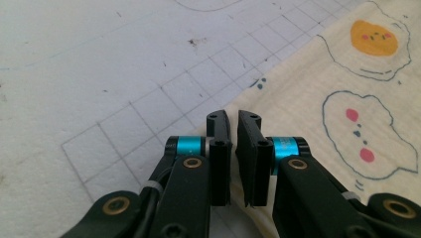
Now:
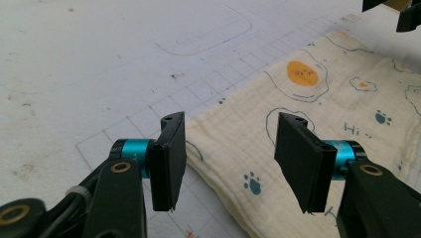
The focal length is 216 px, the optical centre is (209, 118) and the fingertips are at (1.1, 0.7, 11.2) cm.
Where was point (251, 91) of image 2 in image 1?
[299, 69]
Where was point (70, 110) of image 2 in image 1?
[53, 94]
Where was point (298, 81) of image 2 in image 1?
[367, 50]
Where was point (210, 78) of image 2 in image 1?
[241, 45]
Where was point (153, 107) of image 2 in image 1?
[165, 88]
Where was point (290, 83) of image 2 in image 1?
[355, 53]
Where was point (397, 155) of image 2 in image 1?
out of view
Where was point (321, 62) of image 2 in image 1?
[399, 20]
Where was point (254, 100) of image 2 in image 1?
[303, 82]
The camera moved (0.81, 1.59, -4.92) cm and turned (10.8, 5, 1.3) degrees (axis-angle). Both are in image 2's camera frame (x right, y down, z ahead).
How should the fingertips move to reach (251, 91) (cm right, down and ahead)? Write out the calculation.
Same point in image 1: (299, 69)
Lens distortion: small
Without the rotation = (299, 69) rotated by (-10.8, -5, -1.3) degrees = (275, 110)
Parallax in x = 275 - 251 = 24 px
Pixels from centre = 275 - 209 = 66 px
Depth = (focal length * move right - pixels from centre * move ahead) / parallax = (216 * 0.81 - 66 * (-4.92)) / 24 = (174.96 - (-324.72)) / 24 = 499.68 / 24 = 20.8 cm
Right of the camera = (x - centre x) * depth / focal length = (251 - 209) * 20.8 / 216 = 4.0 cm
Down from the camera = (y - centre y) * depth / focal length = (91 - 118) * 20.8 / 216 = -2.6 cm
Offset = (right, down, depth) - fingertips = (4.0, -2.6, 20.8) - (1.1, 0.7, 11.2) = (2.9, -3.3, 9.6) cm
Would the fingertips close on that exact spot? no
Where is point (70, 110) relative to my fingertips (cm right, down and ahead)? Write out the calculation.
Same point in image 1: (53, 94)
Lens distortion: small
Without the rotation = (53, 94) rotated by (-10.8, -5, -1.3) degrees = (23, 139)
Parallax in x = 23 - 70 = -47 px
Pixels from centre = 23 - 209 = -186 px
Depth = (focal length * move right - pixels from centre * move ahead) / parallax = (216 * 0.81 - (-186) * (-4.92)) / (-47) = (174.96 - 915.12) / (-47) = -740.16 / (-47) = 15.7 cm
Right of the camera ~ -10.3 cm
Down from the camera ~ -0.6 cm
Offset = (right, down, depth) - fingertips = (-10.3, -0.6, 15.7) - (1.1, 0.7, 11.2) = (-11.4, -1.3, 4.5) cm
Would the fingertips close on that exact spot? no
